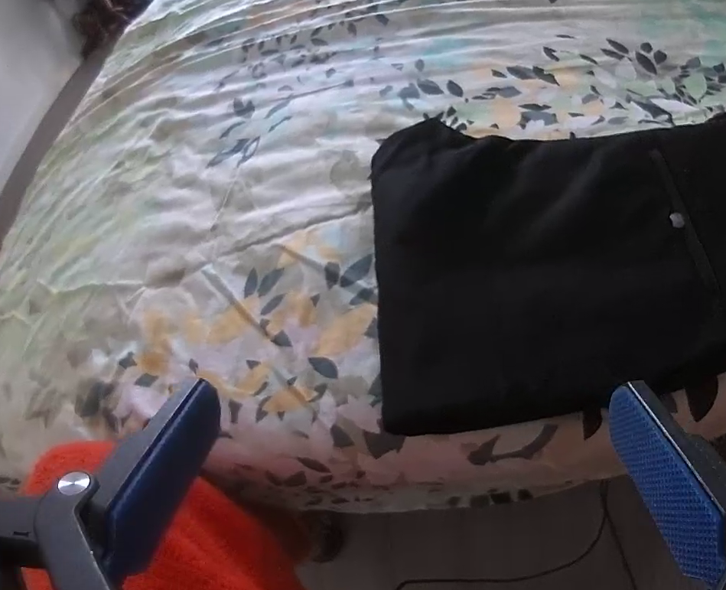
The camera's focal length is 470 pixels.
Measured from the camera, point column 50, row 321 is 43.8 cm away.
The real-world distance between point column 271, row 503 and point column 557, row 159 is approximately 35.4 cm.
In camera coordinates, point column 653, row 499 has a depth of 8.0 cm.
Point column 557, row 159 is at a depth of 32.1 cm.
